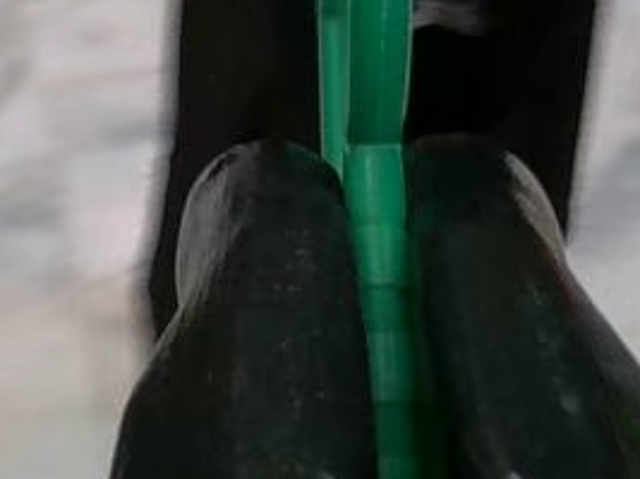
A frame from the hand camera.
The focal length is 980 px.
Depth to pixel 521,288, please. ~0.067 meters
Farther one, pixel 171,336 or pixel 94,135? Pixel 94,135
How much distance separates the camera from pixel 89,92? ~0.948 meters
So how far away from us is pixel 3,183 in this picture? ~0.916 meters
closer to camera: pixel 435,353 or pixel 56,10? Pixel 435,353
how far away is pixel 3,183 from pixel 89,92 ~0.122 meters
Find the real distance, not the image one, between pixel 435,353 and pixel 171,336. ~0.019 meters
